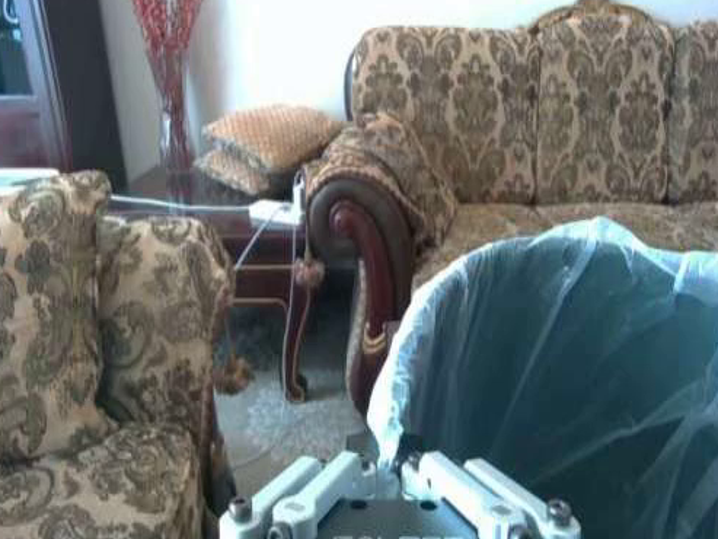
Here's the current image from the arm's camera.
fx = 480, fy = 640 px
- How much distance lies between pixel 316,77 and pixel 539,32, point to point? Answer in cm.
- I get 98.5 centimetres.
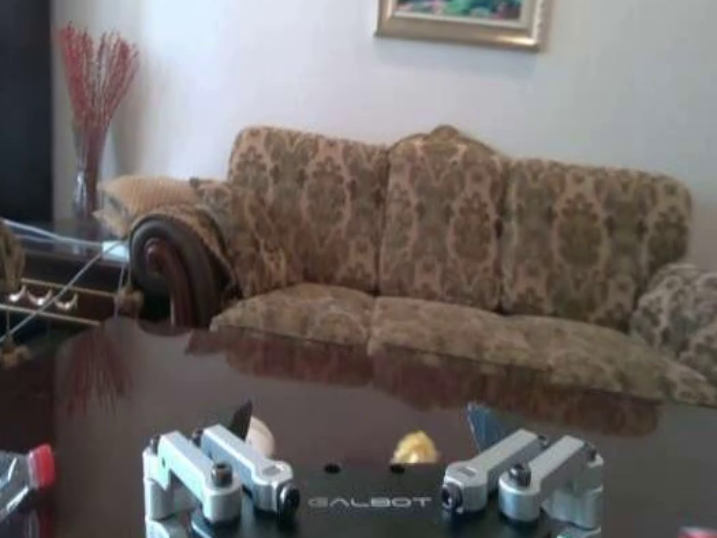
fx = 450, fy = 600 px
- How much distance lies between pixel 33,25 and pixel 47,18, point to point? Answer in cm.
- I get 10.9 centimetres.
